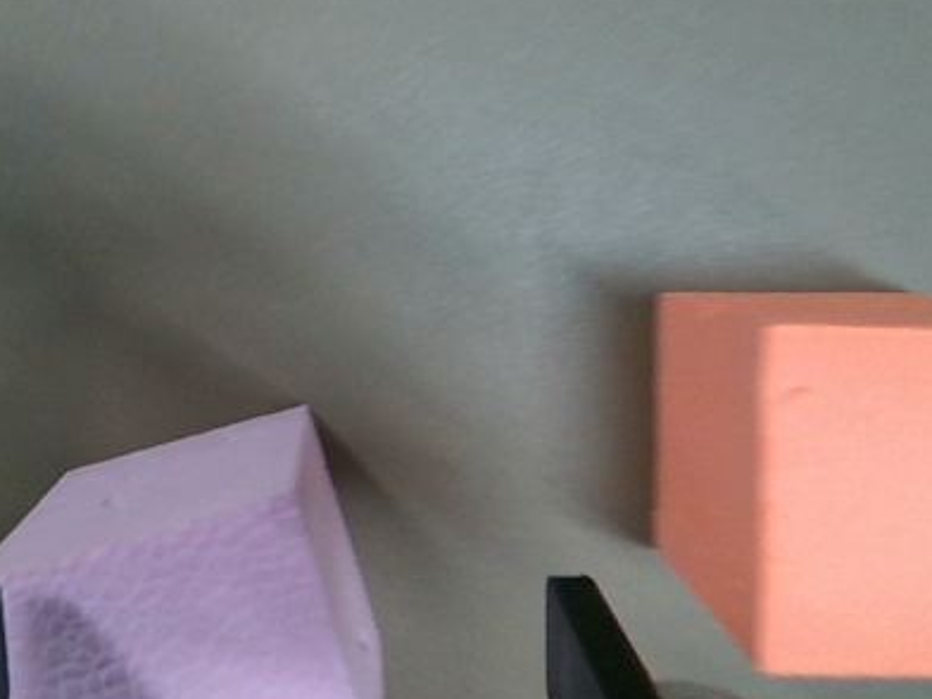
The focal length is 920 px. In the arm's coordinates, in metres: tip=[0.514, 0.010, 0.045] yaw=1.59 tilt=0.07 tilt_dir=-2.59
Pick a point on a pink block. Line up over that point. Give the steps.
Pink block: at (203, 647)
Where the gripper would land: (278, 590)
Gap right in the image ~ -0.010 m
Gap up in the image ~ -0.001 m
Image right, in the arm's axes = (cos(yaw), sin(yaw)) = (cos(1.59), sin(1.59)) = (-0.019, 1.000)
Image up, in the arm's axes = (-sin(yaw), cos(yaw)) = (-1.000, -0.019)
Move = gap right * image right + gap up * image up = -0.010 * (-0.019, 1.000) + (-0.001) * (-1.000, -0.019) = (0.001, -0.010) m
New position = tip + move = (0.514, 0.010) + (0.001, -0.010) = (0.515, 0.000) m
Length of the move = sqrt(0.001**2 + (-0.010)**2) = 0.010 m
Lined up already (within 0.02 m)? 0.010 < 0.02, so yes
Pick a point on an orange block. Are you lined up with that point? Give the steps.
Orange block: at (880, 479)
Where the gripper would land: (278, 590)
Gap right in the image ~ 0.099 m
Gap up in the image ~ 0.023 m
Image right, in the arm's axes = (cos(yaw), sin(yaw)) = (cos(1.59), sin(1.59)) = (-0.019, 1.000)
Image up, in the arm's axes = (-sin(yaw), cos(yaw)) = (-1.000, -0.019)
Move = gap right * image right + gap up * image up = 0.099 * (-0.019, 1.000) + 0.023 * (-1.000, -0.019) = (-0.025, 0.099) m
New position = tip + move = (0.514, 0.010) + (-0.025, 0.099) = (0.489, 0.109) m
Length of the move = sqrt((-0.025)**2 + 0.099**2) = 0.102 m
Lined up (within 0.02 m)? 0.102 >= 0.02, so no
